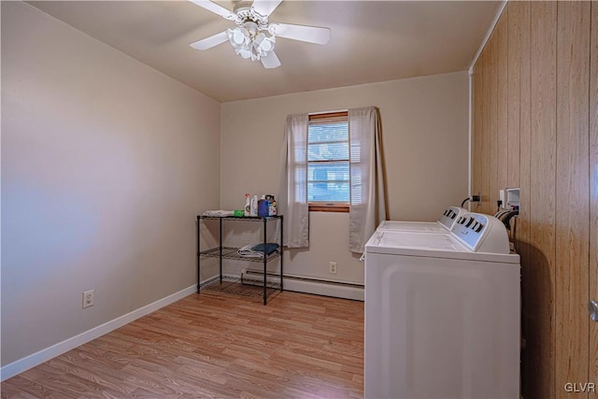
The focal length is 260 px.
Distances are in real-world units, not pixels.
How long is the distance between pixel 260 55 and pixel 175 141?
1.41 meters

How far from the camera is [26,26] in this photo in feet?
5.15

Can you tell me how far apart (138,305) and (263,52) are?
2.31 m

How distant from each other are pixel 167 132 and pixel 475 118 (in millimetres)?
2815

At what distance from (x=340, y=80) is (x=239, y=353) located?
256 centimetres

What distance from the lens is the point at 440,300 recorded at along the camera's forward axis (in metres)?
1.14

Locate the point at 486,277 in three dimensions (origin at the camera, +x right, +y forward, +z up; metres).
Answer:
(0.78, 1.08, -0.32)

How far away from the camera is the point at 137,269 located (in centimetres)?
228

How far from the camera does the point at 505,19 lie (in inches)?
60.2

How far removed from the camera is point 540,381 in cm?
116

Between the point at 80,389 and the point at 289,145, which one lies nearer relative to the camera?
the point at 80,389

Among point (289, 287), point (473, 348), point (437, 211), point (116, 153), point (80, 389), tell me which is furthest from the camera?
point (289, 287)

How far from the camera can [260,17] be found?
1.52 metres

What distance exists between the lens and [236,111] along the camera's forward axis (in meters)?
3.24

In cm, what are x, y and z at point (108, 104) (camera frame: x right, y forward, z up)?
(-149, 203, 75)

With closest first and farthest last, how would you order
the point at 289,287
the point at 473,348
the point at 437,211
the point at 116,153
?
the point at 473,348 → the point at 116,153 → the point at 437,211 → the point at 289,287

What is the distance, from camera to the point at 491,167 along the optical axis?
5.84 ft

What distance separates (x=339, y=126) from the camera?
286 cm

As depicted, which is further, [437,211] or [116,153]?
[437,211]

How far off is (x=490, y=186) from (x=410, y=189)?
0.80 m

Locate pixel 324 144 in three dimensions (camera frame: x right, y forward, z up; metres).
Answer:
(0.29, 2.91, 0.62)

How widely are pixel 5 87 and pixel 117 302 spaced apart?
1621mm

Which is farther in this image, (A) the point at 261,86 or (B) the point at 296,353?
(A) the point at 261,86
